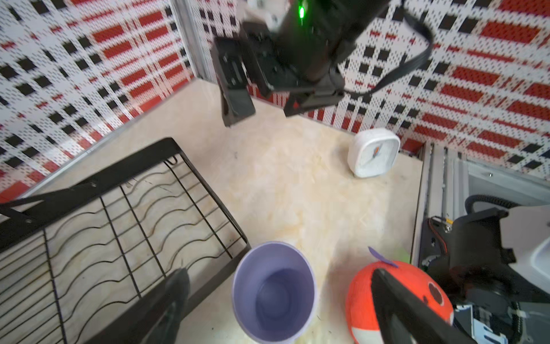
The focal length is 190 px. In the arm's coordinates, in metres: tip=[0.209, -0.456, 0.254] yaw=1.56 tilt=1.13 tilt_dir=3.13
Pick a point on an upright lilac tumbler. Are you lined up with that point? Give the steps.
Upright lilac tumbler: pixel (273, 295)
Where the gripper would land if lowered straight down: (277, 314)
Gap right in the picture ≈ -0.005 m
Gap up in the picture ≈ 0.023 m
Picture right, in the arm's axes = (cos(yaw), sin(yaw)) = (cos(1.56), sin(1.56)) = (0.011, 1.000)
Picture up, in the arm's axes = (-sin(yaw), cos(yaw)) = (-1.000, 0.011)
Move = gap right * picture right + gap up * picture up = -0.005 * (0.011, 1.000) + 0.023 * (-1.000, 0.011) = (-0.023, -0.005) m
Goal = tip + move = (0.209, -0.456) + (-0.023, -0.005) = (0.186, -0.461) m
Distance to move = sqrt((-0.023)^2 + (-0.005)^2) = 0.024 m
Lined up (within 0.02 m)? 0.024 >= 0.02, so no
